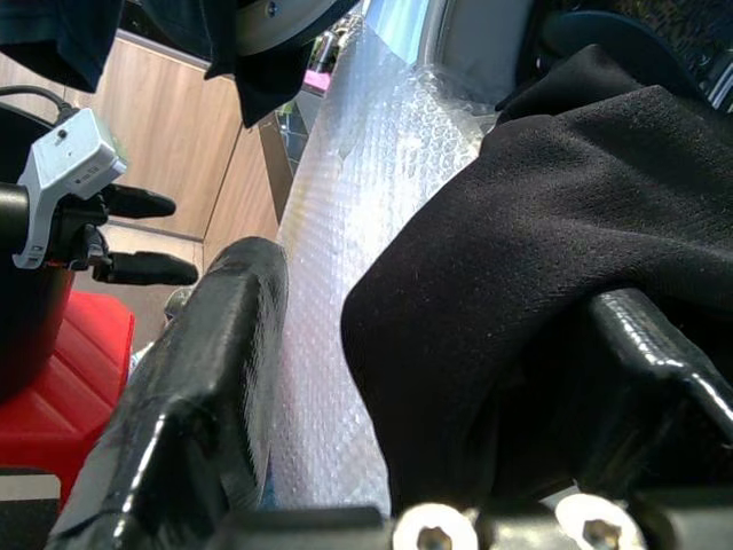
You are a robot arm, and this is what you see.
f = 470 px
Depth to the surface at (695,180), please. Reply in plain English. Answer: From the viewpoint of this photo, the surface at (695,180) is 9.1 cm away.
For the log: distance between the surface at (512,339) and the surface at (609,319)? Reply in plain English. Answer: The direct distance between the surface at (512,339) and the surface at (609,319) works out to 1.3 cm.
Tell me the distance from the viewpoint to the surface at (55,364). Reply in plain English. Answer: The surface at (55,364) lies at roughly 58.7 cm from the camera.
What distance is the surface at (512,339) from the camera at? Reply in plain English. Answer: The estimated depth of the surface at (512,339) from the camera is 6.7 cm.
Estimate how far from the lens the surface at (609,319) is. Reply in plain English. Answer: In camera coordinates, the surface at (609,319) has a depth of 6.3 cm.
How far does the camera sit from the surface at (93,210)? Reply in plain English. Answer: The distance from the camera to the surface at (93,210) is 30.2 cm.
What is the depth separation between the surface at (655,272) and the surface at (352,60), the farther of the two? Reply in plain English. Answer: The front-to-back separation from the surface at (655,272) back to the surface at (352,60) is 27.5 cm.
Using depth, how far is the surface at (55,364) from the surface at (695,180)? Reply in plain English. Answer: Measured point to point, the surface at (55,364) and the surface at (695,180) are 69.3 cm apart.
